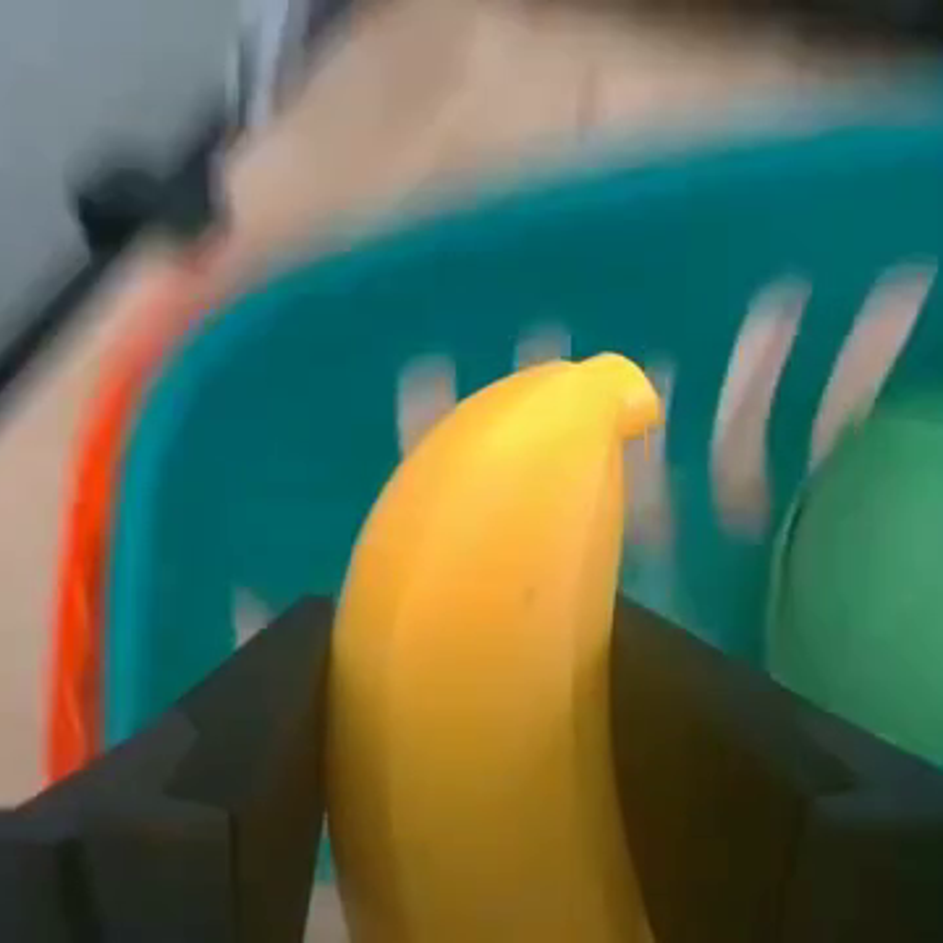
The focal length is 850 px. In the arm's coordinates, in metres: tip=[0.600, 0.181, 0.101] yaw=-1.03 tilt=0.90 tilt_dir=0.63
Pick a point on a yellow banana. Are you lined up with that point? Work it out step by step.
Yellow banana: at (475, 656)
Going straight down, the gripper lands at: (466, 621)
Gap right in the image ≈ 0.000 m
Gap up in the image ≈ -0.012 m
Image right, in the arm's axes = (cos(yaw), sin(yaw)) = (cos(-1.03), sin(-1.03)) = (0.515, -0.857)
Image up, in the arm's axes = (-sin(yaw), cos(yaw)) = (0.857, 0.515)
Move = gap right * image right + gap up * image up = 0.000 * (0.515, -0.857) + (-0.012) * (0.857, 0.515) = (-0.010, -0.006) m
New position = tip + move = (0.600, 0.181) + (-0.010, -0.006) = (0.590, 0.175) m
Length of the move = sqrt((-0.010)^2 + (-0.006)^2) = 0.012 m
Lined up (within 0.02 m)? 0.012 < 0.02, so yes
